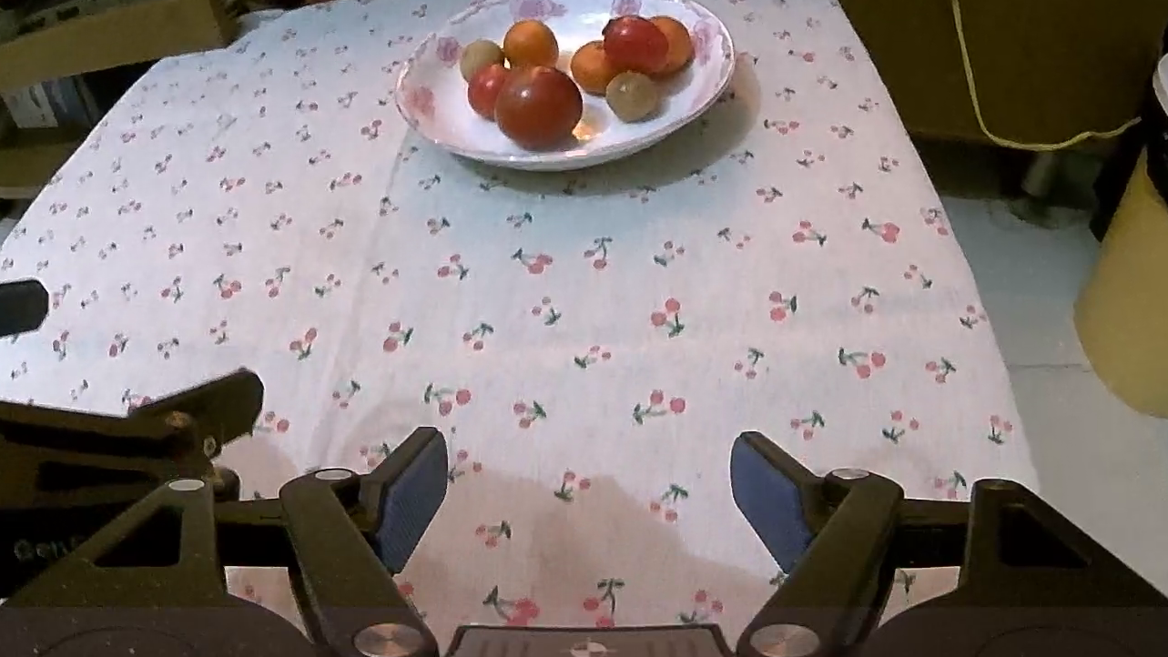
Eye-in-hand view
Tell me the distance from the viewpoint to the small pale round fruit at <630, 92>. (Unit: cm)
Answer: roughly 32.6 cm
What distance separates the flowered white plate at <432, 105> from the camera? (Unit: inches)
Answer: roughly 13.7 in
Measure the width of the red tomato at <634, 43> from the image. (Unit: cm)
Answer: roughly 3.4 cm
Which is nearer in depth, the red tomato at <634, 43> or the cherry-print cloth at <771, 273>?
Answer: the cherry-print cloth
